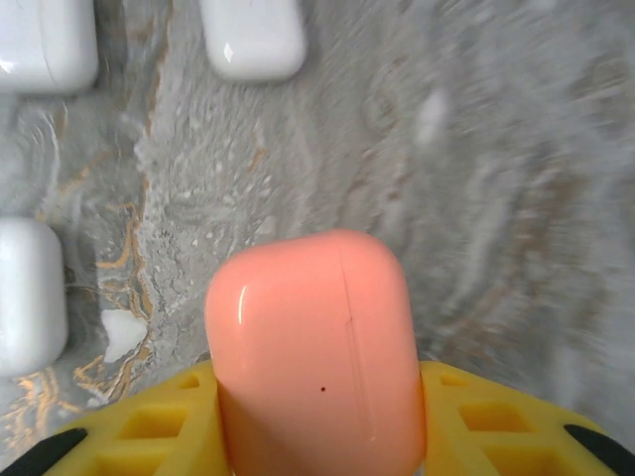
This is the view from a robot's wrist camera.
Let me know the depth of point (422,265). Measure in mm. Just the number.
193
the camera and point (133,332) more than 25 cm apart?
No
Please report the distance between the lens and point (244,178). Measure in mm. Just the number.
179
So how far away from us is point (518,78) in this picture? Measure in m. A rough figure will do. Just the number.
0.22
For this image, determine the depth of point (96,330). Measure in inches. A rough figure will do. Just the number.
6
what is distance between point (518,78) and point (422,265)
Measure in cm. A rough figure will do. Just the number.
12
